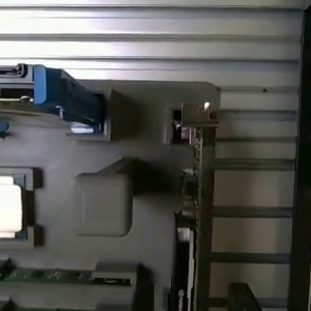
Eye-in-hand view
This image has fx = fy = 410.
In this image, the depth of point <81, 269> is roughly 33.4 cm.
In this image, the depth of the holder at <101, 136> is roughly 29.2 cm.
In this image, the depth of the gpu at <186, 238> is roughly 25.7 cm.
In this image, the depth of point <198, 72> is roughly 33.2 cm.
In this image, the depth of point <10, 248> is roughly 32.9 cm.
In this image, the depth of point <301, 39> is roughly 31.1 cm.
